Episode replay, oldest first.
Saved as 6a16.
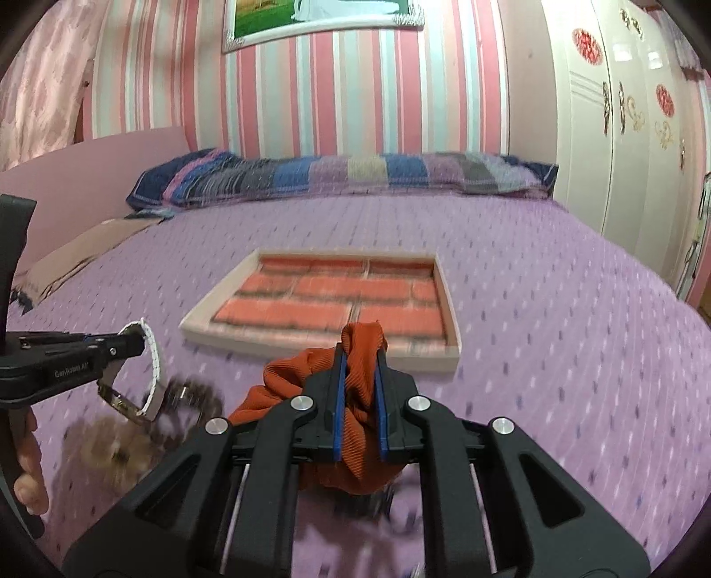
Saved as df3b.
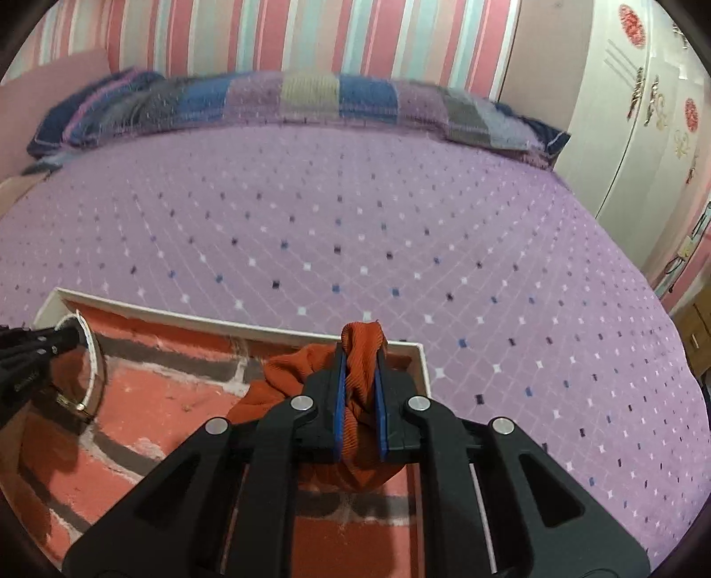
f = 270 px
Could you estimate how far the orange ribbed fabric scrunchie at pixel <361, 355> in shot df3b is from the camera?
10.0 centimetres.
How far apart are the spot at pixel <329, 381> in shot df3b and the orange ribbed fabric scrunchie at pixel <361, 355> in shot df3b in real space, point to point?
2.0 centimetres.
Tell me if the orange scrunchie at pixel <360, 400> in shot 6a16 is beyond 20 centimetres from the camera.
Nope.
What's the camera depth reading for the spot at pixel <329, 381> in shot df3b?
8.4 centimetres.
